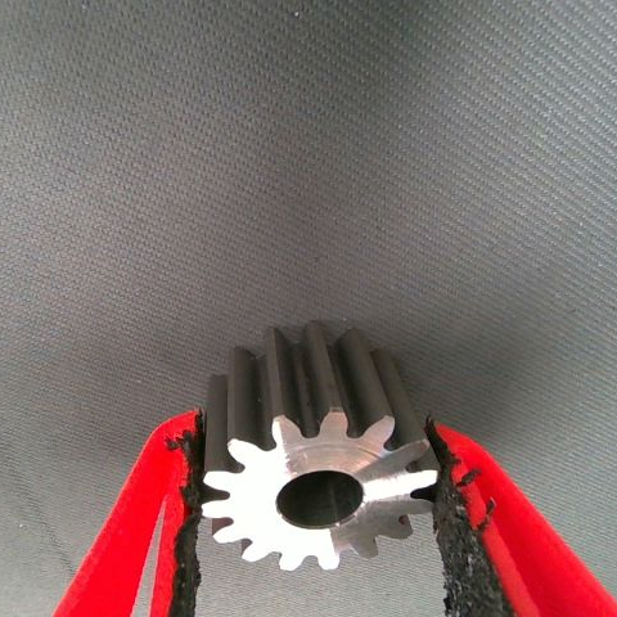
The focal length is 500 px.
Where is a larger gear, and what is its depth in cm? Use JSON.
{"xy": [320, 462], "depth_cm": 7.9}
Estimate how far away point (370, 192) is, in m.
0.09
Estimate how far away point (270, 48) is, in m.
0.07
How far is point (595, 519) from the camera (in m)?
0.14
